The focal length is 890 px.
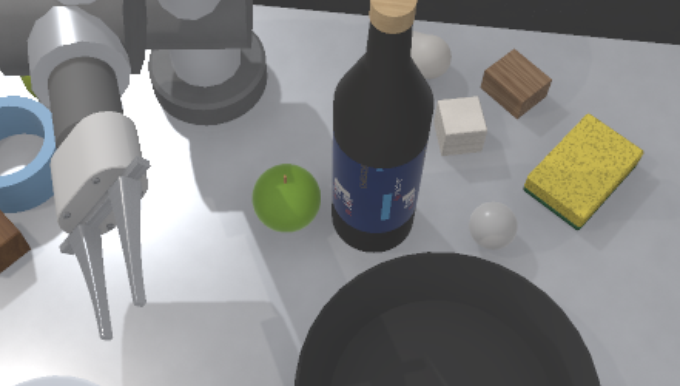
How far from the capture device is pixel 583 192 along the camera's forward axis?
81.9 centimetres

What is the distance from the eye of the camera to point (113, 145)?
540 millimetres

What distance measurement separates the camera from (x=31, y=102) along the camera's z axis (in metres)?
0.83

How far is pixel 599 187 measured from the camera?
82.2 cm

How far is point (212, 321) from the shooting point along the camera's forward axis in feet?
2.56

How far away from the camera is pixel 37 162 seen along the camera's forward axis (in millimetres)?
800

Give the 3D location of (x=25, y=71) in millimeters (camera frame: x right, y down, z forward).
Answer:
(-231, -89, 648)

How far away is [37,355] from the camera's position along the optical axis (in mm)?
765

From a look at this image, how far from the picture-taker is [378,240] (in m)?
0.79

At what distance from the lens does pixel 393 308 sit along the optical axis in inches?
30.95

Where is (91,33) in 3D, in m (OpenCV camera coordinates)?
(-0.170, -0.109, 0.603)
